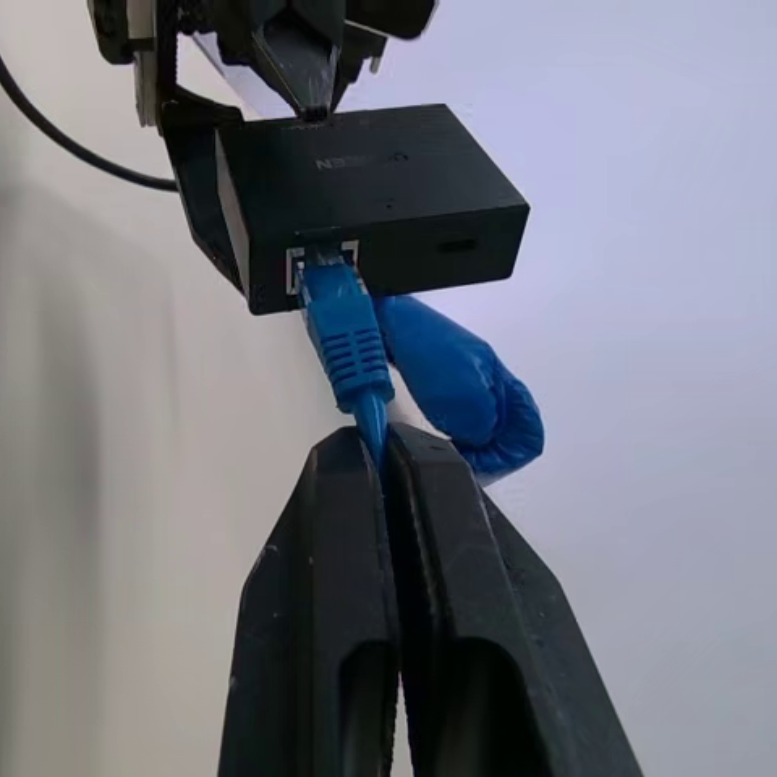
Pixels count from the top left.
> Give your best guess for how wide the small black box is. Use centimetres. A rough figure will do.
6 centimetres.
